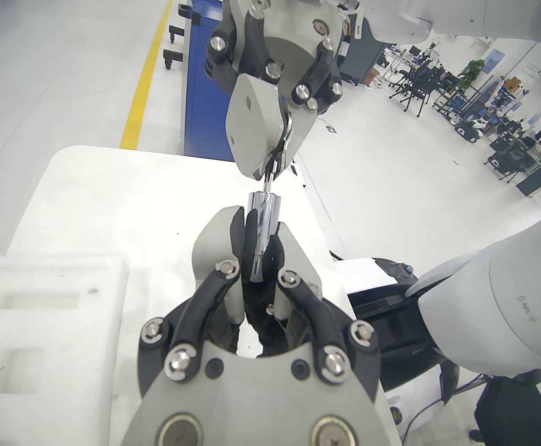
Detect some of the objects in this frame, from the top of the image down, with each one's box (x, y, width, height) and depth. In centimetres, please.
- blue tool cabinet: [179, 0, 54, 161], 92.2 cm
- dark gray cabinet: [339, 15, 49, 67], 368.9 cm
- black office chair: [415, 69, 26, 35], 397.2 cm
- black office chair: [389, 77, 50, 40], 417.7 cm

